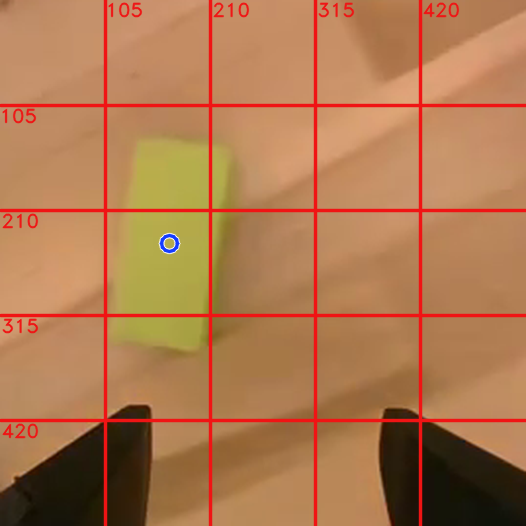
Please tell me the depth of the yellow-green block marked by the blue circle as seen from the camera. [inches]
about 7.4 inches
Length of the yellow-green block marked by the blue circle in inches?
about 2.5 inches
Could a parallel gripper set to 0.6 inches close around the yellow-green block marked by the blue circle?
nope
